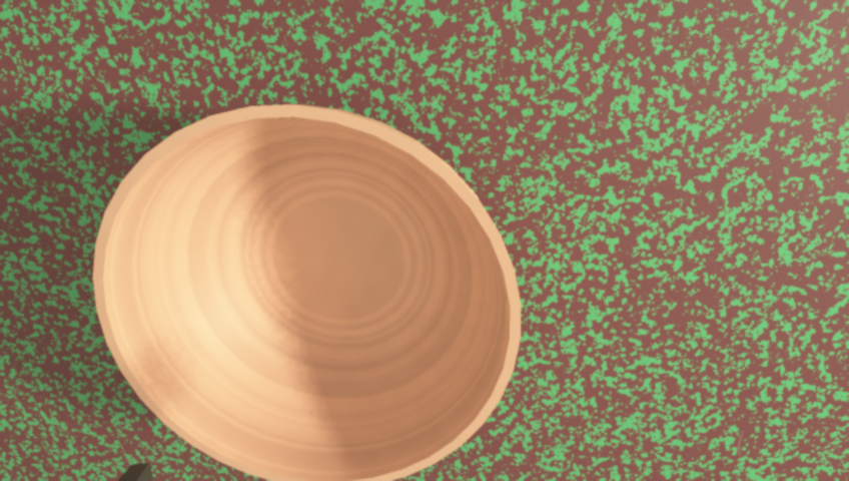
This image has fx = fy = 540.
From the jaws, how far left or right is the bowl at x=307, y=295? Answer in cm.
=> That's 4.1cm to the left.
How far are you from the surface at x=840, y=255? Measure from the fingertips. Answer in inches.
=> Close to 7.0in.
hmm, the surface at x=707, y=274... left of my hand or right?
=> From what I can see, right.
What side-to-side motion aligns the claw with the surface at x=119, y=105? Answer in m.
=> Maybe 0.103m to the left.
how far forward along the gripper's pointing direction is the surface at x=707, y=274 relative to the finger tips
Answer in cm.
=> It's 9.8cm.
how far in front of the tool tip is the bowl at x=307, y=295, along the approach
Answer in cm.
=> Roughly 10.2cm ahead of the tips.
